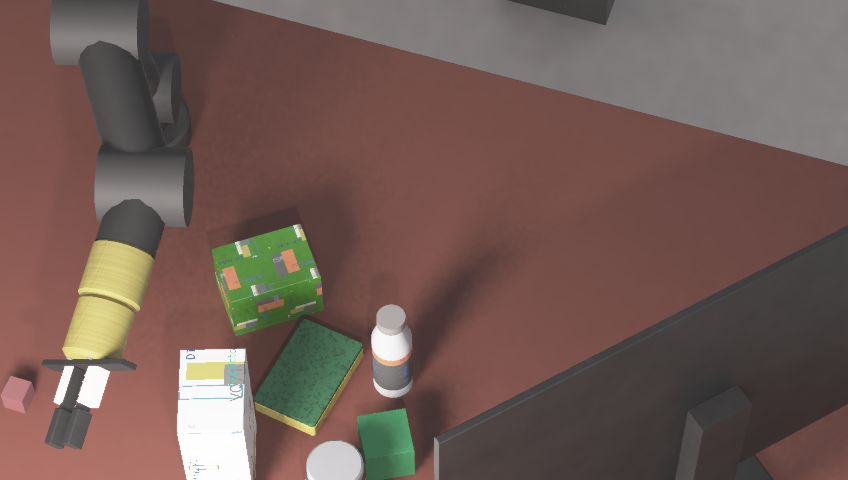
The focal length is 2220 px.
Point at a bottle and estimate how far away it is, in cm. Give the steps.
Location: (392, 352)
Edges: (372, 352), (412, 350)
Size in the image = √((412 − 372)² + (352 − 350)²) = 40 px
Actual size ≈ 4.2 cm
Distance from the camera = focal length × actual size / size in the image = 2220 × 4.2 / 40 = 233.1 cm
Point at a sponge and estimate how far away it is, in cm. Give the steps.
Location: (308, 377)
Edges: (281, 421), (335, 332)
Size in the image = √((335 − 281)² + (421 − 332)²) = 104 px
Actual size ≈ 11.6 cm
Distance from the camera = focal length × actual size / size in the image = 2220 × 11.6 / 104 = 247.6 cm
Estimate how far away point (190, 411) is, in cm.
219.4
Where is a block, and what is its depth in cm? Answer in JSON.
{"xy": [18, 394], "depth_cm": 236.0}
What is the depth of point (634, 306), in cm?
244.6
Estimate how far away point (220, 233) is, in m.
2.504
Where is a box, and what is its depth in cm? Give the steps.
Location: (268, 279)
Edges: (220, 293), (316, 265)
Size in the image = √((316 − 220)² + (293 − 265)²) = 100 px
Actual size ≈ 10.8 cm
Distance from the camera = focal length × actual size / size in the image = 2220 × 10.8 / 100 = 239.8 cm
